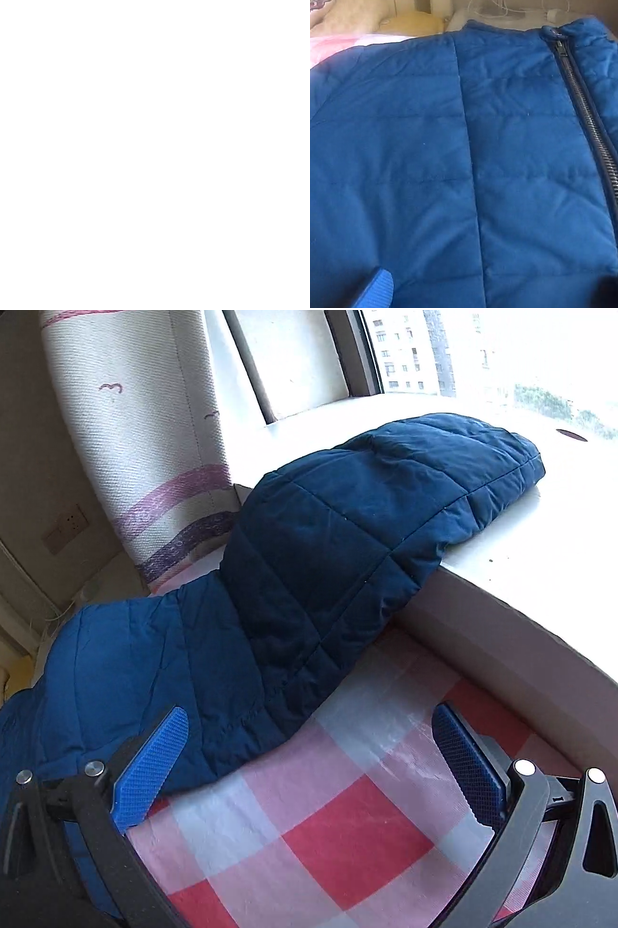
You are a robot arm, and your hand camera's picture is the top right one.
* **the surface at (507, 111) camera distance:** 168 millimetres
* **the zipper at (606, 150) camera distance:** 139 millimetres
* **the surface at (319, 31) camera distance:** 608 millimetres
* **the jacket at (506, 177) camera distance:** 132 millimetres
